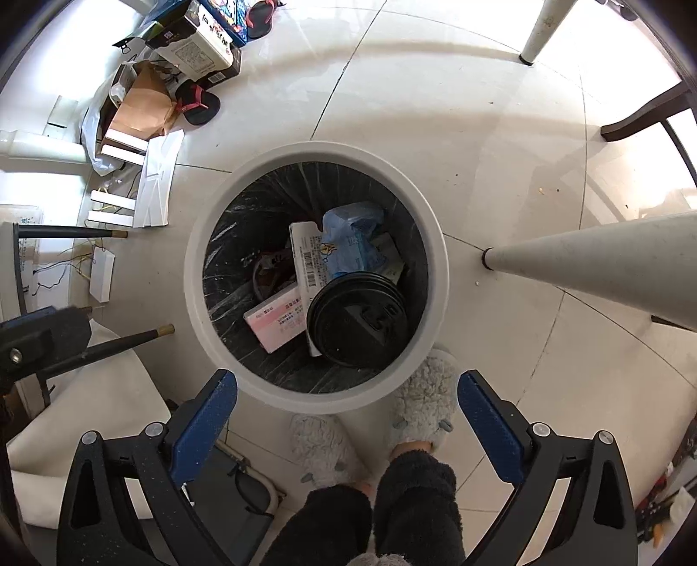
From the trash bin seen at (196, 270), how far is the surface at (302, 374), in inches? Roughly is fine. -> That's roughly 6 inches.
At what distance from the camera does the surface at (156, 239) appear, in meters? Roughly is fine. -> The depth is 0.56 meters.
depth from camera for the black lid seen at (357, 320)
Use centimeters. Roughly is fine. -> It's roughly 22 centimeters from the lens.
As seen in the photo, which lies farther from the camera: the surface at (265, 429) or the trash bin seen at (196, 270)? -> The surface at (265, 429), I'd say.
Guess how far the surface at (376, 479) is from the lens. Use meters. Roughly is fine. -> Maybe 0.50 meters.
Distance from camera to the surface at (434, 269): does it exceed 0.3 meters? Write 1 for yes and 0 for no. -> 0
